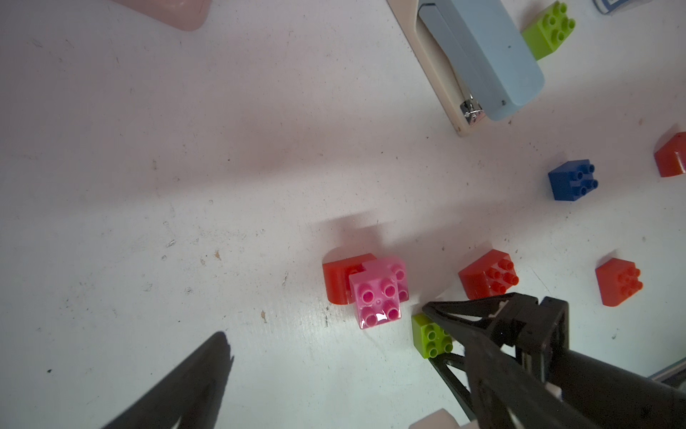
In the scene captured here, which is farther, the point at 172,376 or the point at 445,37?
the point at 445,37

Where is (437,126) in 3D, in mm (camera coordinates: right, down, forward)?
(90, -75, 229)

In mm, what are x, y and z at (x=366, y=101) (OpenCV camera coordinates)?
(20, -91, 212)

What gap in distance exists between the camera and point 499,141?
245 millimetres

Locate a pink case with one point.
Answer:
(167,11)

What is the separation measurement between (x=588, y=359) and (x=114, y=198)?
0.347m

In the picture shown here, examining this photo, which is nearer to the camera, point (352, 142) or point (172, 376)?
point (172, 376)

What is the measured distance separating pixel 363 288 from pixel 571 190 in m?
0.247

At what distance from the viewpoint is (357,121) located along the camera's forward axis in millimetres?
212

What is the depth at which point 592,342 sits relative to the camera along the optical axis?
0.979 feet

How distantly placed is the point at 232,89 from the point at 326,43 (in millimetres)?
85

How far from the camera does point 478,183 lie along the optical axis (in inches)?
9.60

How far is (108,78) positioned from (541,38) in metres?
0.367

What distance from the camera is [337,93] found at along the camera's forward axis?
206 mm

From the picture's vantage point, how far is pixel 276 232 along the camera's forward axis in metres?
0.205

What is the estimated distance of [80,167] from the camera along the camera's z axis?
17.2 centimetres

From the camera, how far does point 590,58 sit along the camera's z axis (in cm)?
26.1
